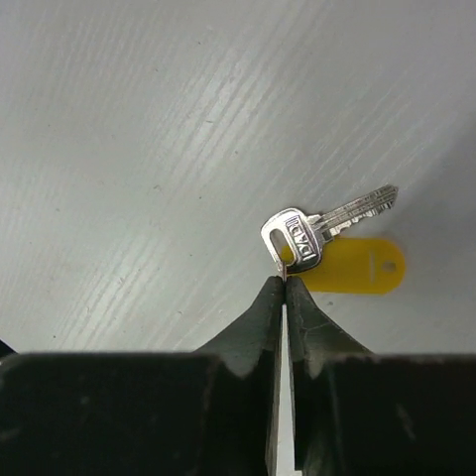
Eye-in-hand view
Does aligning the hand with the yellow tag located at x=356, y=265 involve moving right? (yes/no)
Yes.

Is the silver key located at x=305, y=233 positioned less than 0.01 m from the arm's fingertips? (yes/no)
No.

